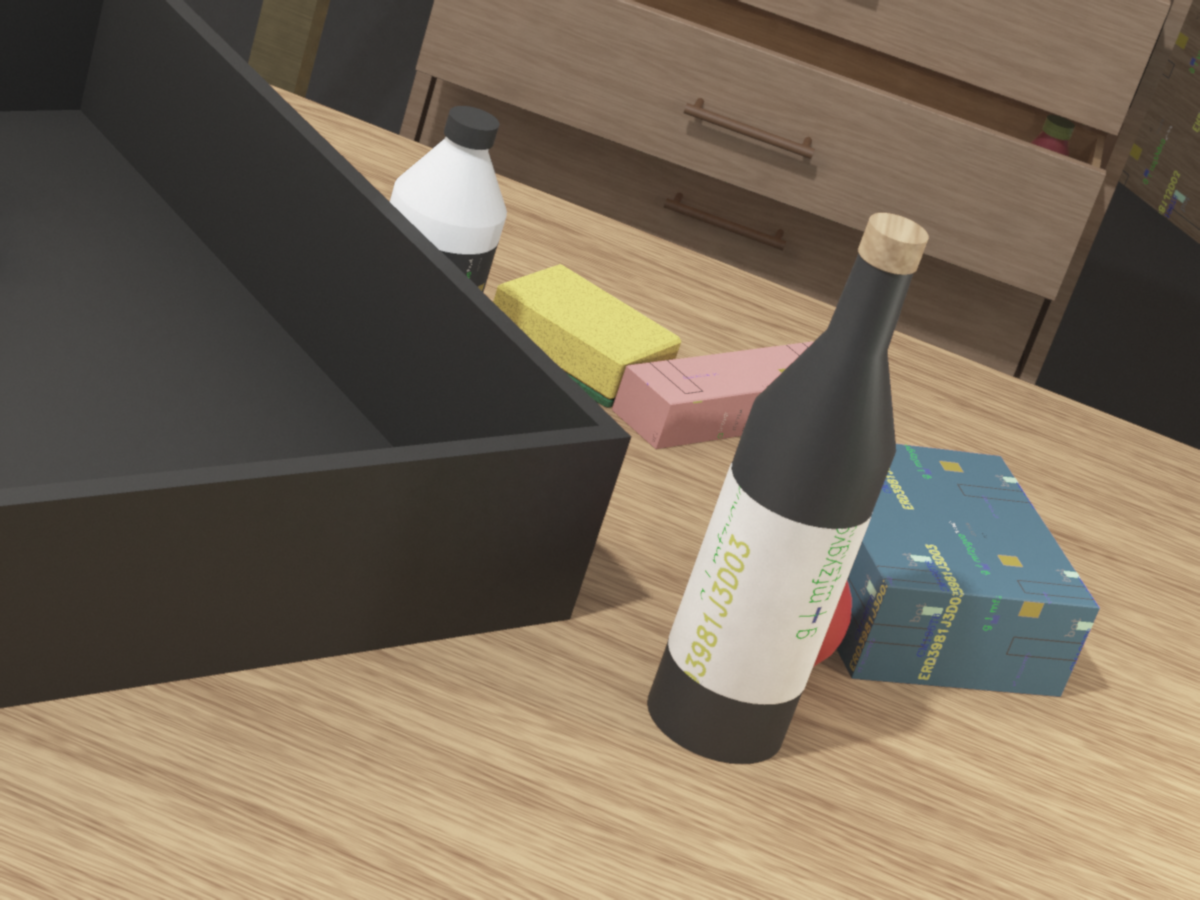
depth of the box at pixel column 962, row 582
Report lengths in metres. Answer in a sentence.
In this image, the depth of the box at pixel column 962, row 582 is roughly 1.63 m.

depth check: the sponge at pixel column 584, row 329 vs the spot at column 109, row 787, which is farther
Answer in a sentence.
Of the sponge at pixel column 584, row 329 and the spot at column 109, row 787, the one sitting further away is the sponge at pixel column 584, row 329.

closest to cam between the bottle at pixel column 789, row 521 and the spot at column 361, row 241? Answer in a sentence.
Of the bottle at pixel column 789, row 521 and the spot at column 361, row 241, the camera is closer to the bottle at pixel column 789, row 521.

In this image, which is closer: the spot at column 923, row 460 or the spot at column 717, row 610? Answer in a sentence.
The spot at column 923, row 460 and the spot at column 717, row 610 differ in depth, and the closer of them is the spot at column 717, row 610.

is the spot at column 717, row 486 further away than 3 m from cam
No

